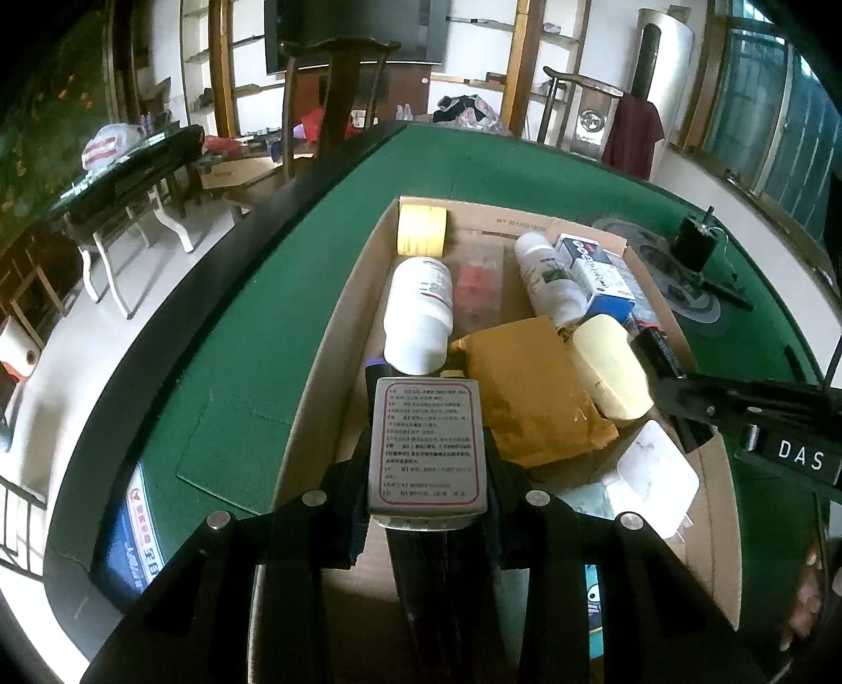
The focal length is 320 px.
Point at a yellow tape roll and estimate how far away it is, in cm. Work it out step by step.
Location: (422, 224)
Endpoints: (397, 229), (444, 232)
Span in the image = √((444 - 397)² + (232 - 229)²) = 47 px
Actual span ≈ 3.2 cm
Depth = focal length × actual span / span in the image = 320 × 3.2 / 47 = 21.8 cm
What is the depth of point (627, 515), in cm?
6.4
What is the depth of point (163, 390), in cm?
14.4
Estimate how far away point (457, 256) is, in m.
0.227
